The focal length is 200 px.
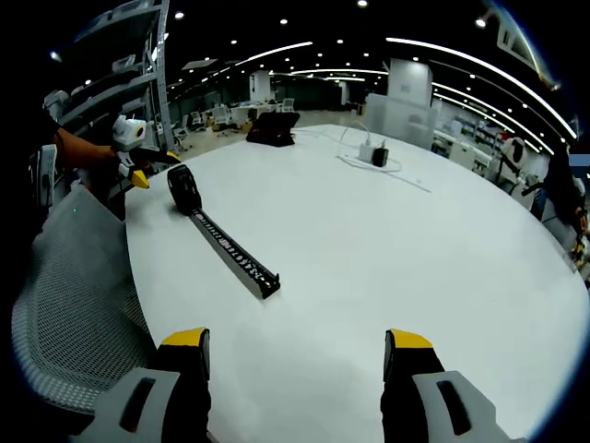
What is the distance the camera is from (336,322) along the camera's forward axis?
0.173 m

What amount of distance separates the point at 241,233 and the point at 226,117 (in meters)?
5.113

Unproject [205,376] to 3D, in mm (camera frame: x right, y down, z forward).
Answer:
(-49, 76, 76)

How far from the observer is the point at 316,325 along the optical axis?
172mm

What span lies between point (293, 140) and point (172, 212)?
46.6cm

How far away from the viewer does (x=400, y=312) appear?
0.174 m

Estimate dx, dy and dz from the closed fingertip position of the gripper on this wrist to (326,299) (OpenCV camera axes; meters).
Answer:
(0.027, 0.006, 0.067)

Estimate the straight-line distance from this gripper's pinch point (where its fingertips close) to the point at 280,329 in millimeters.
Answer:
55

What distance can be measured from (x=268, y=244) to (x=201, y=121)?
224.46 inches

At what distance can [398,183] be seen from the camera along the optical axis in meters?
0.396

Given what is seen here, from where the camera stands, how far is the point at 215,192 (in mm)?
374

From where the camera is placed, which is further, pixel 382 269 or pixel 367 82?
pixel 367 82

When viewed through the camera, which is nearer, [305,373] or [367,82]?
[305,373]

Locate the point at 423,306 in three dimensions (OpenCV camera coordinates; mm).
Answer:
(142, 81, 174)

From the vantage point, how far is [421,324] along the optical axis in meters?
0.159

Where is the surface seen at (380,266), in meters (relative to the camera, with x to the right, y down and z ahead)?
(0.102, 0.039, 0.222)

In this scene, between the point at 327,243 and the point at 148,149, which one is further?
the point at 148,149

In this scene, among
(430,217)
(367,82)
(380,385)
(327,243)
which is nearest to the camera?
(380,385)

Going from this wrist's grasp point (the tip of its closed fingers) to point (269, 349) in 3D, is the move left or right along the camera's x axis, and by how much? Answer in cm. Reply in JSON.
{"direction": "left", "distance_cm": 2.8}

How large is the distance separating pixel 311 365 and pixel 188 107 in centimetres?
634.4

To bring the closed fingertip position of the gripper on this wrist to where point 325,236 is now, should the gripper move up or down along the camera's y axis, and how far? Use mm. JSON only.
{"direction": "up", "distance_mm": 58}

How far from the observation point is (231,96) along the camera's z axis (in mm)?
4546

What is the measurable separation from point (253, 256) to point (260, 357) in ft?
0.410

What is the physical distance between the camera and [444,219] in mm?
293

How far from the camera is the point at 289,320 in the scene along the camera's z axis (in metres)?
0.176

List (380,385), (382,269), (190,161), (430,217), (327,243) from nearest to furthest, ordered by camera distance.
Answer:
1. (380,385)
2. (382,269)
3. (327,243)
4. (430,217)
5. (190,161)

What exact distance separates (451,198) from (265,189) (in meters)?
0.429
